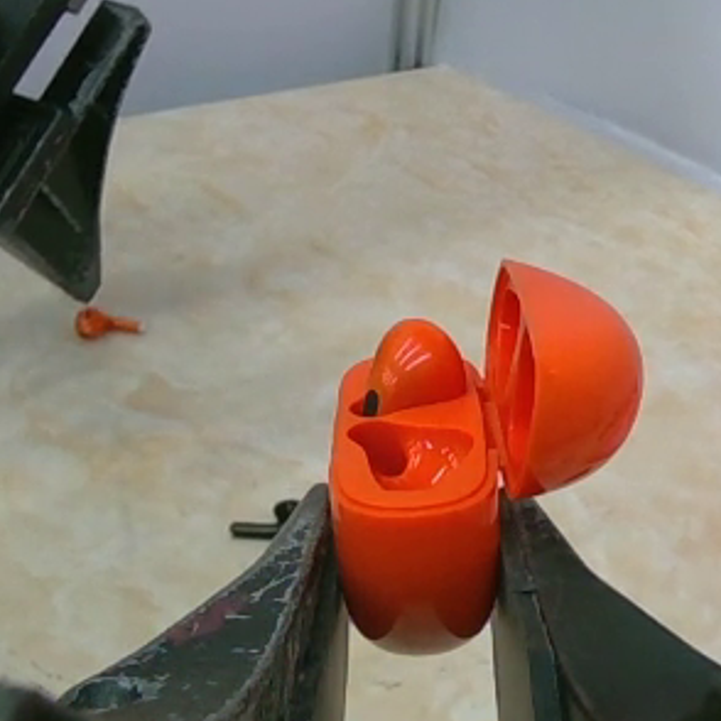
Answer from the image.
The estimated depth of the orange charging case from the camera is 10.8 cm.
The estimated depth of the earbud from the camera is 13.4 cm.
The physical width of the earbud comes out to 1.3 cm.
